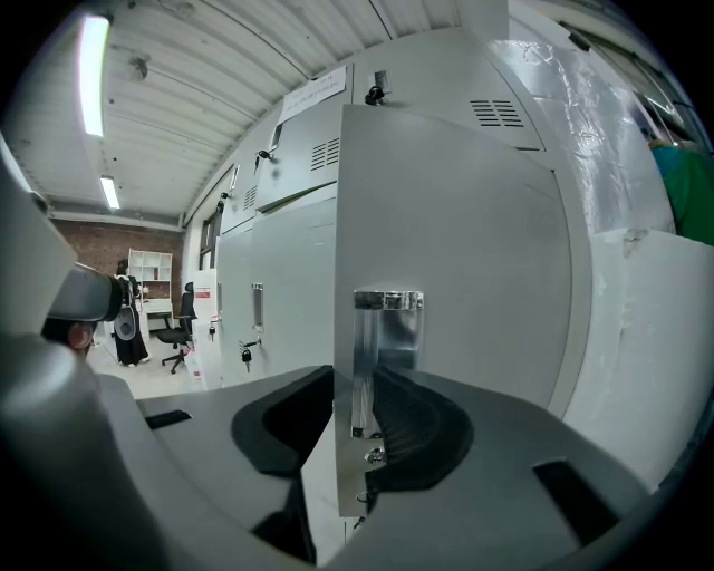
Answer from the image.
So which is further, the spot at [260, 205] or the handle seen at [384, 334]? the spot at [260, 205]
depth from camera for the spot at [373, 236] 10.6 centimetres
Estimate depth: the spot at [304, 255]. 28.9 centimetres
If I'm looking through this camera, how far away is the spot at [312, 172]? 28.7 centimetres
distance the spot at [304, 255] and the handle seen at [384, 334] 23.0 centimetres
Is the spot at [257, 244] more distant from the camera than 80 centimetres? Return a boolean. false
